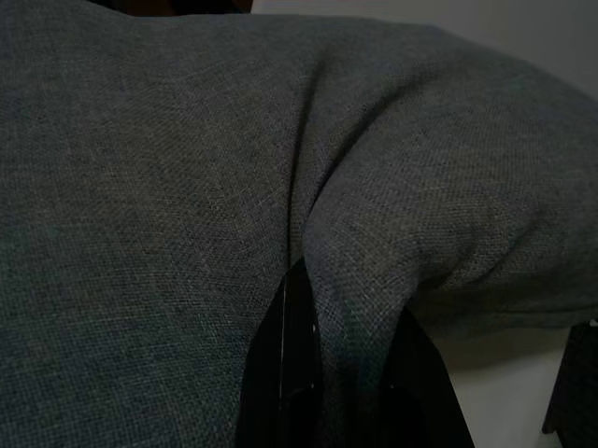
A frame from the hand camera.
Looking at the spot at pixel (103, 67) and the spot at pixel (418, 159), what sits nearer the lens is the spot at pixel (418, 159).
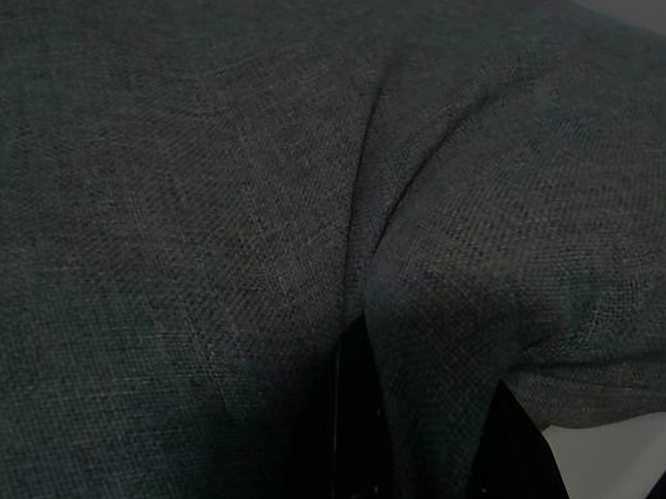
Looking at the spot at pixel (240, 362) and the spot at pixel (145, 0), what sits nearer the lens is the spot at pixel (240, 362).
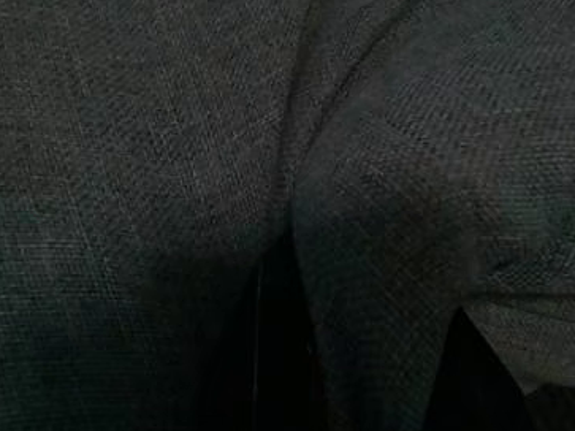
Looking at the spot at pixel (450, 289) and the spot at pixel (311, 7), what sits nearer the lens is the spot at pixel (450, 289).
